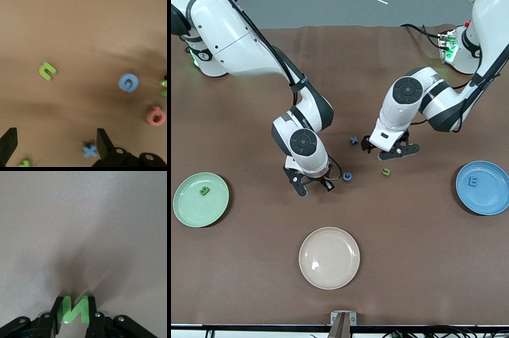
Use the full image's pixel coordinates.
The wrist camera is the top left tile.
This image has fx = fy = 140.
| hand lateral shift for the pink round letter at (x=155, y=115) | Right by 18.2 centimetres |
